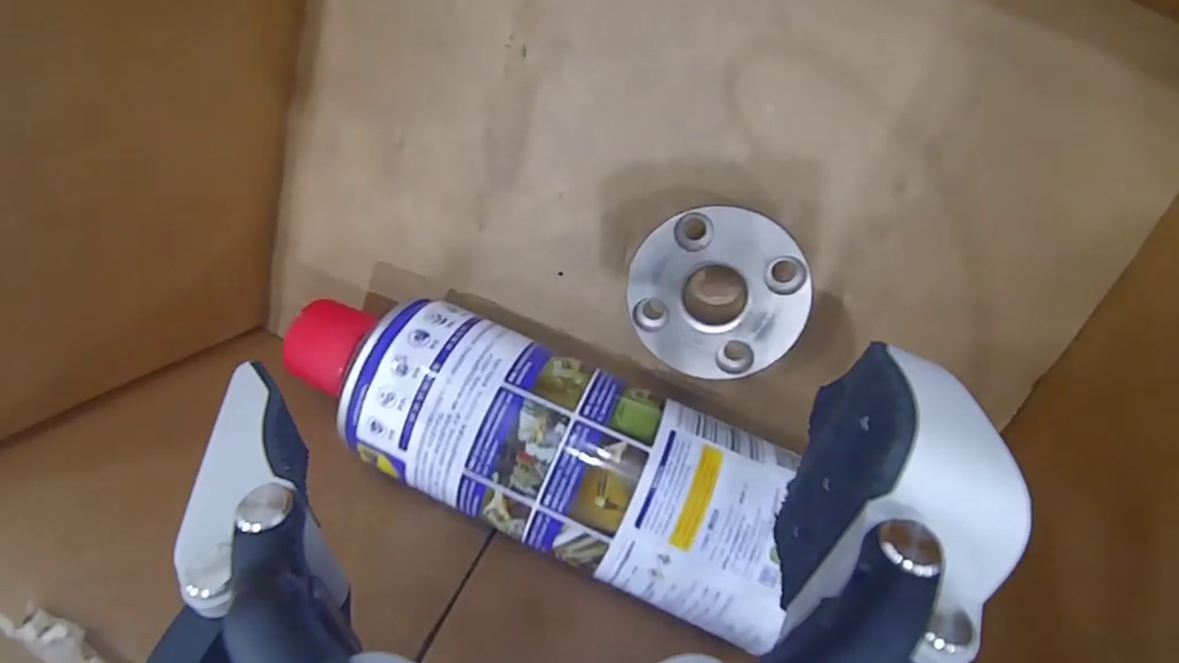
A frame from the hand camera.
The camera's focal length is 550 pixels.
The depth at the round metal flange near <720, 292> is 0.17 metres.
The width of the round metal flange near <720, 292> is 0.06 metres.
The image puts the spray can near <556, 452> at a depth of 0.16 metres.
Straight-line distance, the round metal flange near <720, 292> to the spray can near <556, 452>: 0.07 metres.
